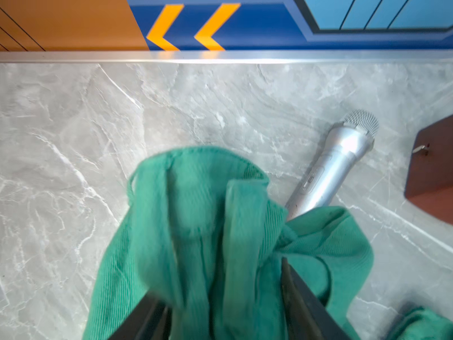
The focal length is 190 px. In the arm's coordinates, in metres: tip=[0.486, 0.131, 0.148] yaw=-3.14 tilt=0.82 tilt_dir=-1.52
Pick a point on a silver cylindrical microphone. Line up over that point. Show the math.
Silver cylindrical microphone: pixel (350, 136)
Going straight down, the gripper lands at: (235, 256)
Gap right in the image ≈ 0.131 m
Gap up in the image ≈ 0.120 m
Image right, in the arm's axes = (cos(yaw), sin(yaw)) = (cos(-3.14), sin(-3.14)) = (-1.000, -0.002)
Image up, in the arm's axes = (-sin(yaw), cos(yaw)) = (0.002, -1.000)
Move = gap right × image right + gap up × image up = 0.131 × (-1.000, -0.002) + 0.120 × (0.002, -1.000) = (-0.131, -0.120) m
Goal = tip + move = (0.486, 0.131) + (-0.131, -0.120) = (0.355, 0.011) m
Length of the move = √((-0.131)² + (-0.120)²) = 0.178 m
Already lined up (within 0.02 m)? 0.178 ≥ 0.02, so no
